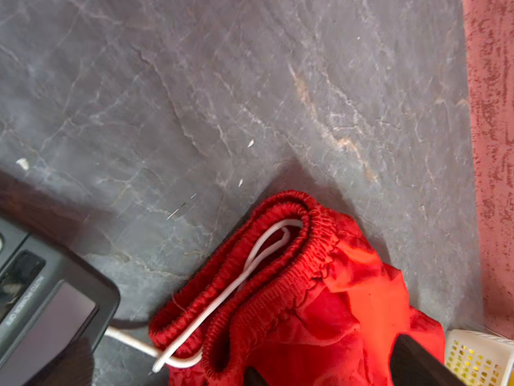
**Toward the waistband at pixel (280, 282): must the drawstring at pixel (201, 320) shift left or right in the frame?**
right

**Along the gripper's pointing axis, does a displacement of 0.063 m bring the fingertips beyond the plane level with the drawstring at pixel (201, 320)? (yes/no)**
no

